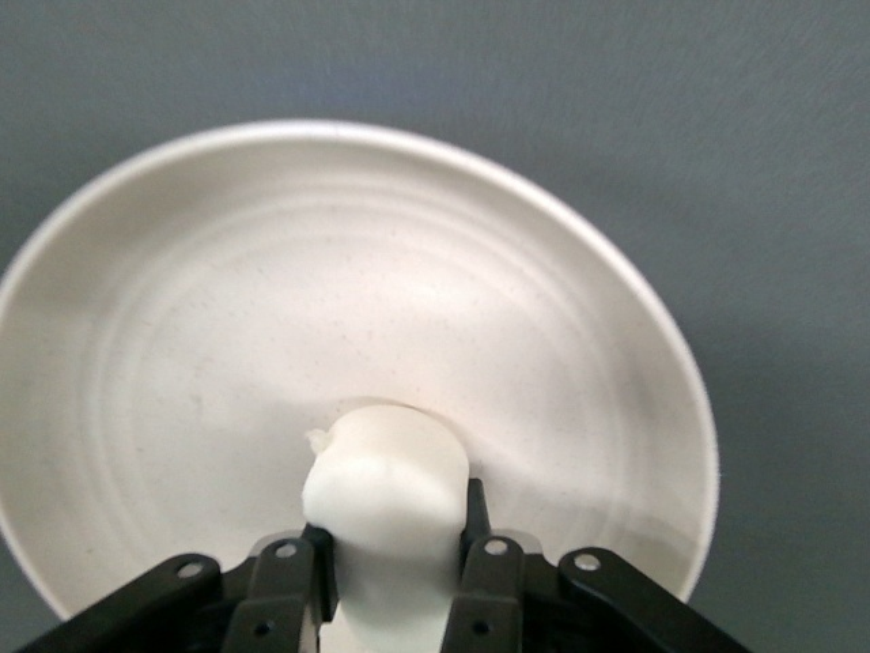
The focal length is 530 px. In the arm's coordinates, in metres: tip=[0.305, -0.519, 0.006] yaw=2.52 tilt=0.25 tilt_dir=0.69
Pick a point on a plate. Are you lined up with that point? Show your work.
Plate: pixel (254, 282)
Where the gripper would land: (406, 531)
Error right in the image ≈ -0.040 m
Error up in the image ≈ 0.078 m
Image right, in the arm's axes = (cos(yaw), sin(yaw)) = (cos(2.52), sin(2.52)) = (-0.813, 0.582)
Image up, in the arm's axes = (-sin(yaw), cos(yaw)) = (-0.582, -0.813)
Move = error right · image right + error up · image up = -0.040 · (-0.813, 0.582) + 0.078 · (-0.582, -0.813) = (-0.013, -0.087) m
New position = tip + move = (0.305, -0.519) + (-0.013, -0.087) = (0.292, -0.606) m
Distance to move = √((-0.013)² + (-0.087)²) = 0.088 m
Lined up (within 0.02 m)? 0.088 ≥ 0.02, so no
